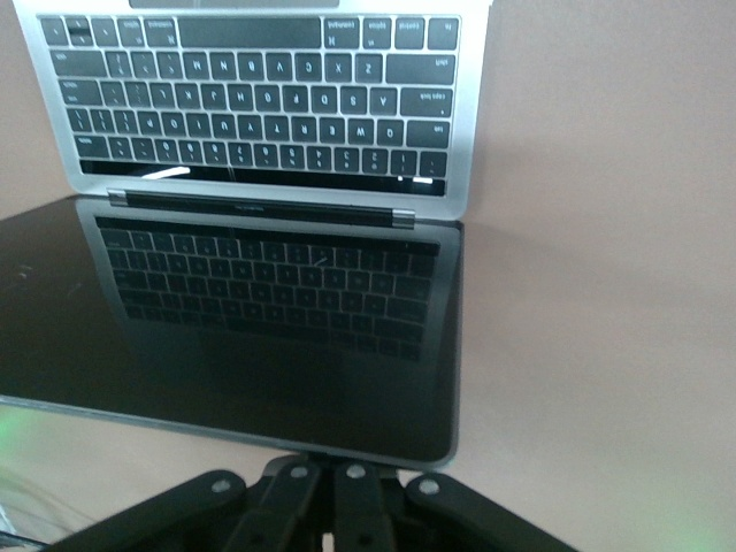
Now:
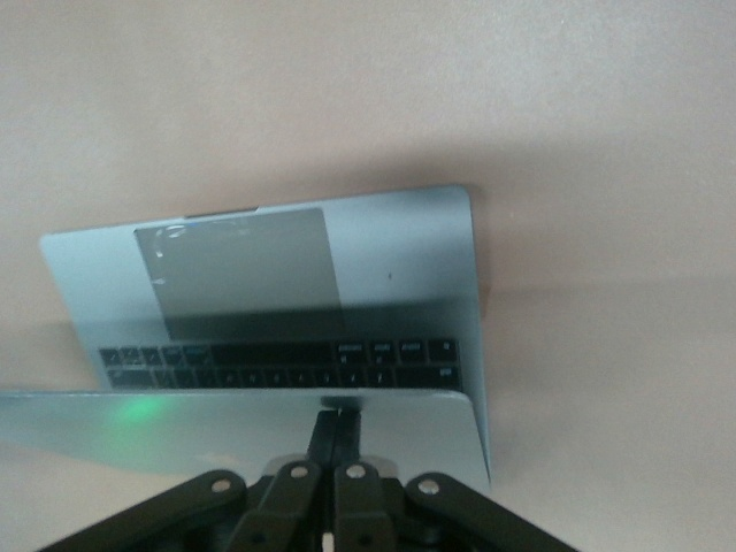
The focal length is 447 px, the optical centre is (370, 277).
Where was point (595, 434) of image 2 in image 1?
[581, 159]
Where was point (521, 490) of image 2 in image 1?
[493, 227]
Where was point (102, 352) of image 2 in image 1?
[43, 21]
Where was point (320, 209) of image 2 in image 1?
out of view
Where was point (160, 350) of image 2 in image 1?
[115, 21]
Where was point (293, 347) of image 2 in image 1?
[276, 22]
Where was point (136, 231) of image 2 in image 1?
out of view
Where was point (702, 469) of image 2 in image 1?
[675, 206]
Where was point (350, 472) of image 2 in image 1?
on the gripper
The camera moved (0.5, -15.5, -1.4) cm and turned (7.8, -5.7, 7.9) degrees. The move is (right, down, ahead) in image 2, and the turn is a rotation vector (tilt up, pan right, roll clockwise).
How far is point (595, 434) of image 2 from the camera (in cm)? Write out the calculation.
In image 1: (581, 159)
Lens distortion: small
Corrected for the turn = (581, 159) rotated by (-7.8, 5.7, -7.9) degrees = (616, 187)
Parallax in y = 187 − 434 = -247 px
Pixels from centre = 187 − 277 = -90 px
Depth = (focal length × move down − pixels from centre × move ahead) ÷ parallax = (447 × (-15.5) − (-90) × (-1.4)) ÷ (-247) = (-6928.5 − 126) ÷ (-247) = -7054.5 ÷ (-247) = 28.6 cm
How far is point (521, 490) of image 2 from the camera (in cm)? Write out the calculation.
In image 1: (493, 227)
Lens distortion: small
Corrected for the turn = (493, 227) rotated by (-7.8, 5.7, -7.9) degrees = (537, 267)
Parallax in y = 267 − 490 = -223 px
Pixels from centre = 267 − 277 = -10 px
Depth = (focal length × move down − pixels from centre × move ahead) ÷ parallax = (447 × (-15.5) − (-10) × (-1.4)) ÷ (-223) = (-6928.5 − 14) ÷ (-223) = -6942.5 ÷ (-223) = 31.1 cm
